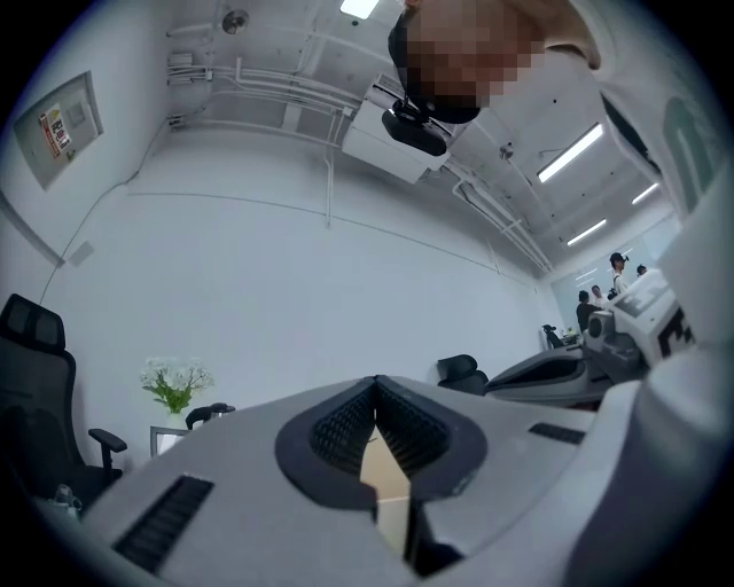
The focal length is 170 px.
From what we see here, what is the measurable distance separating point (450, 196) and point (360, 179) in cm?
169.2

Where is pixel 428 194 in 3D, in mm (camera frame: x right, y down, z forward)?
(788, -1313, 2064)

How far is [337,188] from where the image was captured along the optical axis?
4.376 feet

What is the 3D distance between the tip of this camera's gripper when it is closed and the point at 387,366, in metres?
0.937

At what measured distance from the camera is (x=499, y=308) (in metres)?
1.842

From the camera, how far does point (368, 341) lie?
97.3 centimetres

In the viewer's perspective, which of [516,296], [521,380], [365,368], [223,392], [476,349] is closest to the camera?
[521,380]

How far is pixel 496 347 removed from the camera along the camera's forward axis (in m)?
1.543

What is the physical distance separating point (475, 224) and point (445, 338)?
224.7 centimetres

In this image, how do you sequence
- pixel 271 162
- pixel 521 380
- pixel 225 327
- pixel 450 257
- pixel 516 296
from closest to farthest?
pixel 521 380
pixel 225 327
pixel 271 162
pixel 450 257
pixel 516 296

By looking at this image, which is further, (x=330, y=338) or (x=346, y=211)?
(x=346, y=211)

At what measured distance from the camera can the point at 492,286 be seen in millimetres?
1955

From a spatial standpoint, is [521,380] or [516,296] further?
[516,296]

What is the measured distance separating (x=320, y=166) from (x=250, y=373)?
1.662 meters

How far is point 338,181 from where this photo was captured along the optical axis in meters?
1.373

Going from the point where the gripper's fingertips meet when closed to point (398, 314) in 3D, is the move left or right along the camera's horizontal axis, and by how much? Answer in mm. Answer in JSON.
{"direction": "right", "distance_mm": 187}

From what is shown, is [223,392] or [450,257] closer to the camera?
[223,392]

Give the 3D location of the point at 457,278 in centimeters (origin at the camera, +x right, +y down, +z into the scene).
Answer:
(87.5, -14.6, 161.7)

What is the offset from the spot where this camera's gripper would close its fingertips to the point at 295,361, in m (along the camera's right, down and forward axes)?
(-0.363, 0.280, 0.656)

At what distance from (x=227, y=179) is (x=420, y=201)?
191.1 cm

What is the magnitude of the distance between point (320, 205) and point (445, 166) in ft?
4.444

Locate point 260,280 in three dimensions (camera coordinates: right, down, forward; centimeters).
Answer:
(-56.9, -6.5, 82.6)

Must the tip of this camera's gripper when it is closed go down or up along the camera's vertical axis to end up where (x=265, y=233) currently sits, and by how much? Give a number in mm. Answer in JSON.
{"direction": "up", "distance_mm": 411}

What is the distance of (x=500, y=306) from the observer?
6.168 ft

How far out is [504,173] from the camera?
208.6 centimetres

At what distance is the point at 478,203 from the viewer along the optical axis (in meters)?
1.775

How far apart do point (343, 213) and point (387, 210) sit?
0.467m
